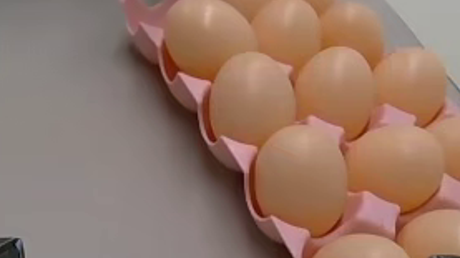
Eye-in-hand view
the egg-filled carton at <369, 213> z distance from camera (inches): 10.7
